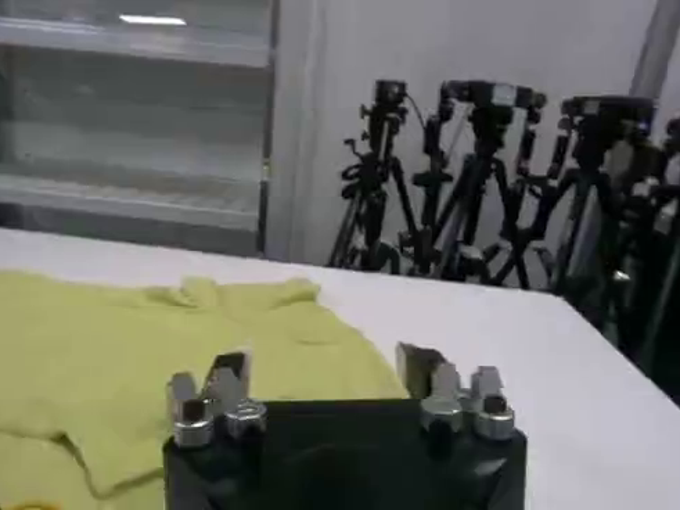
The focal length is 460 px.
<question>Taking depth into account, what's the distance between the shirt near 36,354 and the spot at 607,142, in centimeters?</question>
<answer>125.7 cm</answer>
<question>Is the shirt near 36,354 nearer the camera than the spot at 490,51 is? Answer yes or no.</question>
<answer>yes</answer>
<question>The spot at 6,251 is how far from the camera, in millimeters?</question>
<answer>Close to 543 mm.</answer>
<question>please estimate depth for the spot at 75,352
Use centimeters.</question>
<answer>Around 36.1 cm.</answer>
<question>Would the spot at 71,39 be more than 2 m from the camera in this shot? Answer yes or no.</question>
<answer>no</answer>
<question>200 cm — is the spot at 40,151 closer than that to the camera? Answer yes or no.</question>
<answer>yes</answer>
